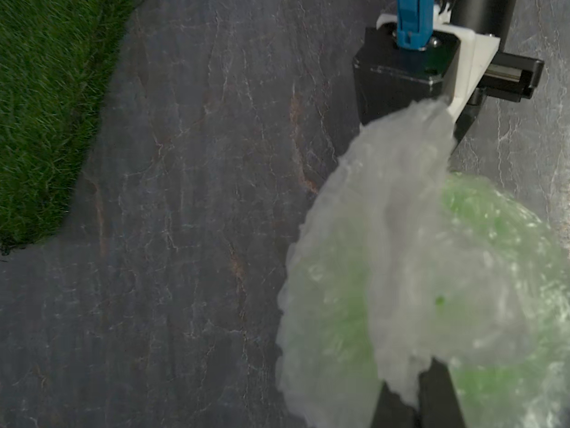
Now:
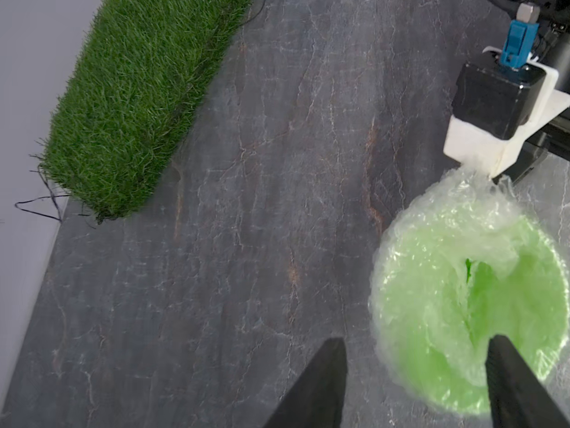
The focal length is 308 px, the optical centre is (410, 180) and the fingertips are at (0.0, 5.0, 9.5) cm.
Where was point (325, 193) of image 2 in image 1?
[255, 174]
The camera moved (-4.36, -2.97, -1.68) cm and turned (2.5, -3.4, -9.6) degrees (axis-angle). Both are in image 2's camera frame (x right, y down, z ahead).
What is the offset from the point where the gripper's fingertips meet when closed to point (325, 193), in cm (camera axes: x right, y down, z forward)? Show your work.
Match in image 1: (255, 174)
Lens distortion: small
Corrected for the turn = (255, 174) rotated by (-2.5, 3.4, 9.6) degrees = (279, 164)
Disparity in x = 279 - 325 = -46 px
Pixels from centre = 279 - 410 = -131 px
Depth = (focal length * move right - pixels from centre * move ahead) / disparity = (308 * (-4.36) - (-131) * (-1.68)) / (-46) = (-1342.88 - 220.08) / (-46) = -1562.96 / (-46) = 34.0 cm
Right of the camera = (x - centre x) * depth / focal length = (325 - 410) * 34.0 / 308 = -9.4 cm
Down from the camera = (y - centre y) * depth / focal length = (193 - 180) * 34.0 / 308 = 1.4 cm
Offset = (right, down, depth) - fingertips = (-9.4, 1.4, 34.0) - (0.0, 5.0, 9.5) = (-9.4, -3.6, 24.5) cm
Would the fingertips close on that exact spot? no
